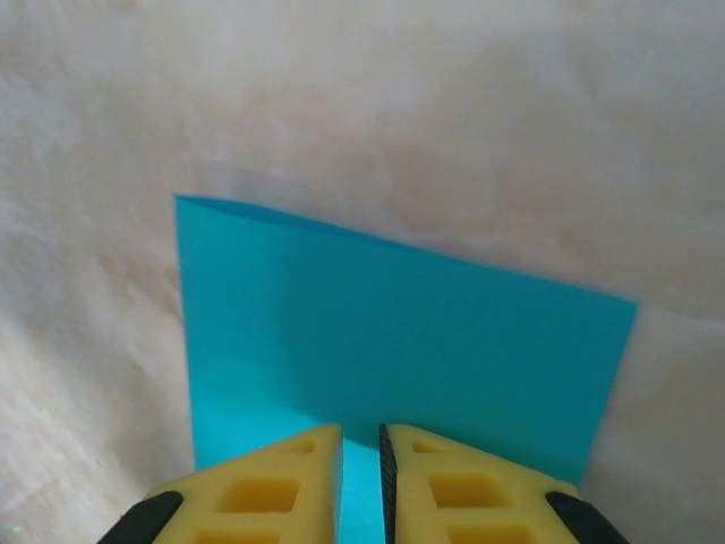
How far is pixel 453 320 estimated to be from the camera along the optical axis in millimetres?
79

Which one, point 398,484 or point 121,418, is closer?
point 398,484

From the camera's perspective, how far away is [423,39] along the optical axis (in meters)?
0.071

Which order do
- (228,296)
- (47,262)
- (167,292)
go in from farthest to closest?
1. (47,262)
2. (167,292)
3. (228,296)

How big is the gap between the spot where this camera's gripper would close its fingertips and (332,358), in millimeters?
19

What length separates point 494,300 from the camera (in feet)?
0.244

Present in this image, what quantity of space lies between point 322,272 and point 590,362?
51 millimetres

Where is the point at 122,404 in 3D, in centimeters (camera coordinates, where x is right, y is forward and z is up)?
(-8.9, 16.3, -4.7)

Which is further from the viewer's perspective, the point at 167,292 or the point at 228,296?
the point at 167,292

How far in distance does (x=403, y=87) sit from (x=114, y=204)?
0.099 meters

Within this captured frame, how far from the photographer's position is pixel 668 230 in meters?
0.060

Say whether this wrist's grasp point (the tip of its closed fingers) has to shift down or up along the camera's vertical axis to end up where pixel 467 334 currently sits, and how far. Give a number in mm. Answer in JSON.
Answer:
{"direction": "up", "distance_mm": 25}

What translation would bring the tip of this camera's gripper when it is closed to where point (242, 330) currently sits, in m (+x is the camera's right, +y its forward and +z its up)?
(-0.030, 0.014, 0.022)

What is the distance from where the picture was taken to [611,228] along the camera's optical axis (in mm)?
64

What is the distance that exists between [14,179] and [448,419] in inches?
7.03

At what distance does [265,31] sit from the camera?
0.087m

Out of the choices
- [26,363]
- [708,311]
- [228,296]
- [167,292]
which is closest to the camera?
[708,311]

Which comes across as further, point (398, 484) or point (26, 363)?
point (26, 363)

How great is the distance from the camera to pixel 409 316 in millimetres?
83

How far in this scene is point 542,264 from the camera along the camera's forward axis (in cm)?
7.0

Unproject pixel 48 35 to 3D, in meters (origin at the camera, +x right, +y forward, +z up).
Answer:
(-0.091, 0.128, 0.070)

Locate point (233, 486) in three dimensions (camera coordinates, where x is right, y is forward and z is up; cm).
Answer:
(-2.0, 6.7, -3.2)

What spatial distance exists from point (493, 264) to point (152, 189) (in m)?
0.093

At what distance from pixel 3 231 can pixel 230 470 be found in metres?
0.178

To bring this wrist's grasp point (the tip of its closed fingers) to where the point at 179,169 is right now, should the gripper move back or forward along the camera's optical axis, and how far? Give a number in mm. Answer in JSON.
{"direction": "forward", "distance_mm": 18}

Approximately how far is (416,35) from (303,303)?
55mm

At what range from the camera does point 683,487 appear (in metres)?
0.068
